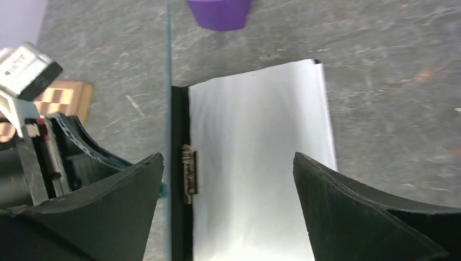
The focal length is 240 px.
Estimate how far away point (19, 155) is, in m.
0.18
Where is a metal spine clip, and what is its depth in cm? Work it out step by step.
Position in the image: (189, 155)
Opposite edges: (188, 145), (191, 202)
Size in pixels = sqrt((191 - 188)**2 + (202 - 145)**2) = 57 px
Real size ~ 9.4 cm
Distance = focal length * real size / size in pixels = 240 * 9.4 / 57 = 39.6 cm
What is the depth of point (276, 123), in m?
0.35
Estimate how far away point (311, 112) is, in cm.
33.9
